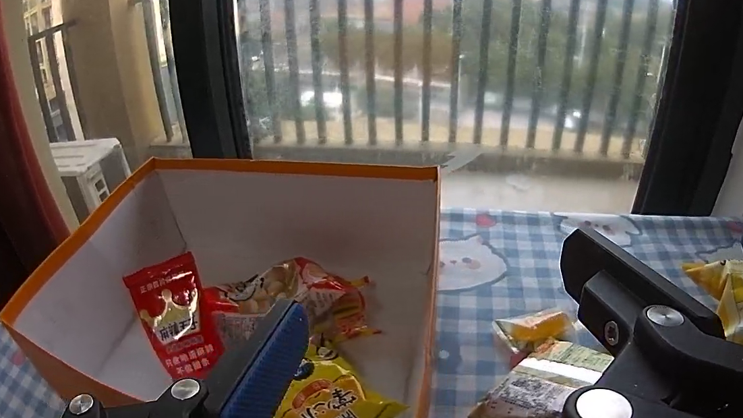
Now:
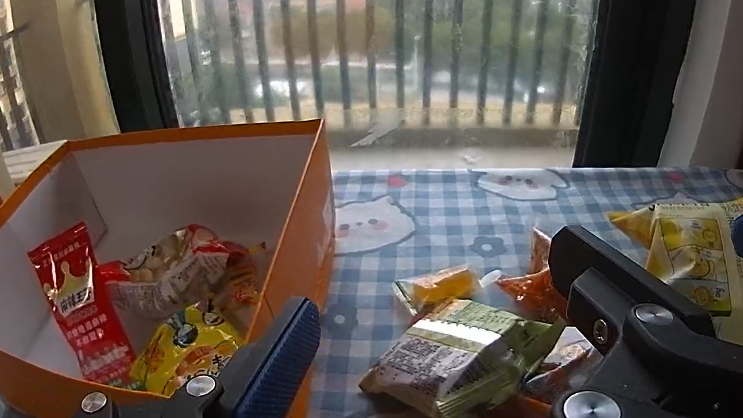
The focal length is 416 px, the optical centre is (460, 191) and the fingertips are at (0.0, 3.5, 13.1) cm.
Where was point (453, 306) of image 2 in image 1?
[555, 347]
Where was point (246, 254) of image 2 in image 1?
[353, 289]
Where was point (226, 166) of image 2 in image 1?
[331, 200]
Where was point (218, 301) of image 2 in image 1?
[325, 333]
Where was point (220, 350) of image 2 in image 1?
[339, 384]
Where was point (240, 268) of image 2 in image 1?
[345, 302]
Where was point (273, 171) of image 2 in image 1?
[384, 211]
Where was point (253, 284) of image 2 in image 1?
[362, 319]
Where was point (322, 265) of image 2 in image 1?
[431, 304]
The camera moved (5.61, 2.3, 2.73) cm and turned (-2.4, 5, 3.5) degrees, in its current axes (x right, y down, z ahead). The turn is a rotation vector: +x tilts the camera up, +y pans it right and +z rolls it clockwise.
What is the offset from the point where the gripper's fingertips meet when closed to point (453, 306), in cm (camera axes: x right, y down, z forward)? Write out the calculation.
Same point in image 1: (555, 347)
Lens distortion: too large to triangulate
Depth by eye ≈ 26.7 cm
Right of the camera ≈ -0.5 cm
Down from the camera ≈ 7.6 cm
From the fingertips = (right, down, depth) - fingertips = (-0.5, 7.6, 26.7) - (0.0, 3.5, 13.1) = (-0.5, 4.1, 13.6) cm
Between the fingers? no
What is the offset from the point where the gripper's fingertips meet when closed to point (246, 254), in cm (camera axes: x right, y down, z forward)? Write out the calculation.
Same point in image 1: (353, 289)
Lens distortion: too large to triangulate
Depth by eye ≈ 27.8 cm
Right of the camera ≈ -16.0 cm
Down from the camera ≈ 4.7 cm
From the fingertips = (right, down, depth) - fingertips = (-16.0, 4.7, 27.8) - (0.0, 3.5, 13.1) = (-16.0, 1.2, 14.7) cm
Between the fingers? no
